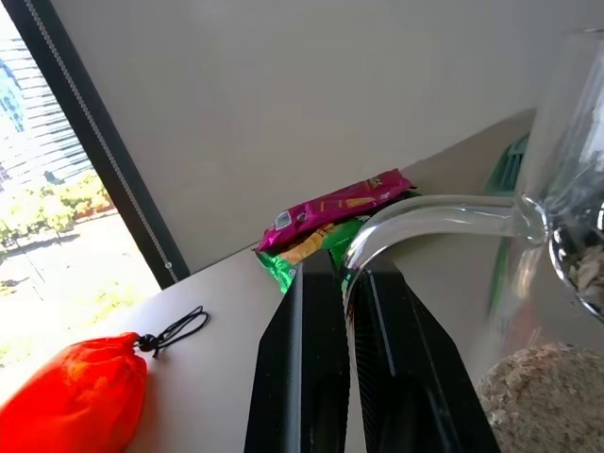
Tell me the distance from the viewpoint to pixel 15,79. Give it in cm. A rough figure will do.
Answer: The distance between the lens and pixel 15,79 is 81 cm.
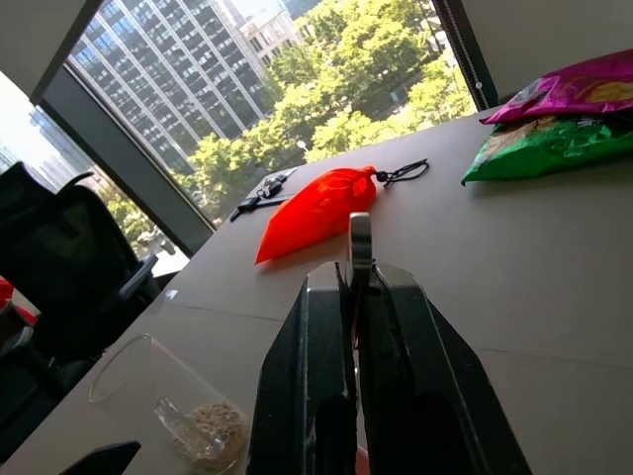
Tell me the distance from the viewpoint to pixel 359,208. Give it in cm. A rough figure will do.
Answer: The distance between the lens and pixel 359,208 is 53 cm.
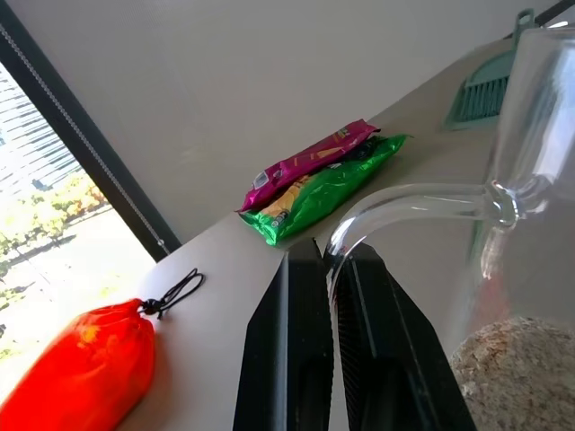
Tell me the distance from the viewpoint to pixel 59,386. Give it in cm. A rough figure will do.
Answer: The distance between the lens and pixel 59,386 is 23 cm.
